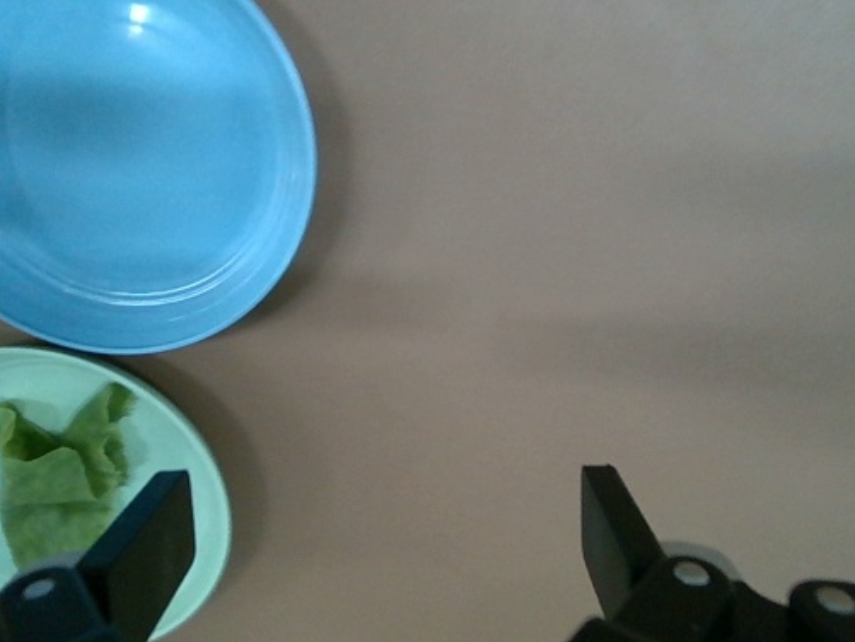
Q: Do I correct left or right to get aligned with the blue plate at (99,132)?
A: left
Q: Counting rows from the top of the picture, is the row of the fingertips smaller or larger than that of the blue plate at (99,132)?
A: larger
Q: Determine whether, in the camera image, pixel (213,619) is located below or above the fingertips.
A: below
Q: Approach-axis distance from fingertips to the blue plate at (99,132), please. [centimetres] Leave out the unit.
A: 16.3
